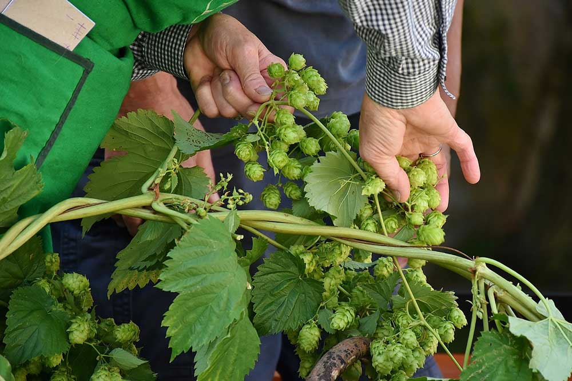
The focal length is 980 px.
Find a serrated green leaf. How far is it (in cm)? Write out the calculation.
Pixel: (202, 285)
Opposite edges: (187, 349), (214, 218)
Size in pixels = √((214 − 187)² + (349 − 218)²) = 134 px
True size ≈ 11.5 cm
Depth = focal length × true size / size in pixels = 980 × 11.5 / 134 = 84.1 cm
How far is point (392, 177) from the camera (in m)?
0.952
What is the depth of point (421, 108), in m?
0.970
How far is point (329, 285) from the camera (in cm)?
95.7
